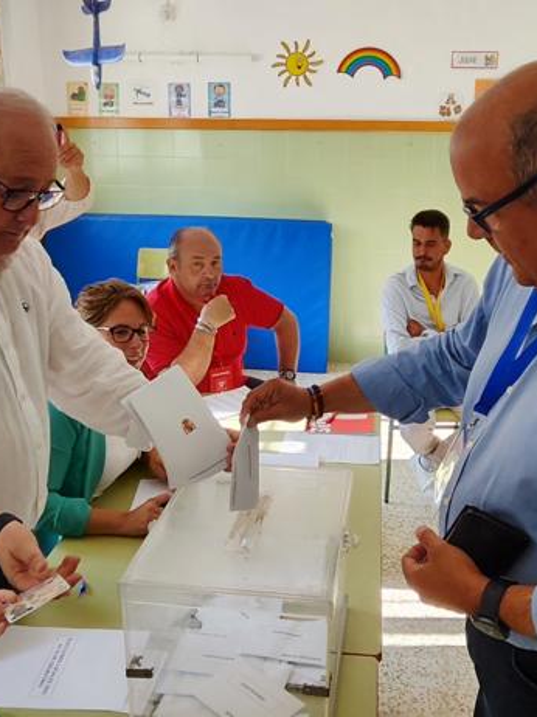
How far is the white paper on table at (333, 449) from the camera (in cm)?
239.3
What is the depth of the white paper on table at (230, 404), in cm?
277.9
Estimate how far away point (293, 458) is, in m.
2.293
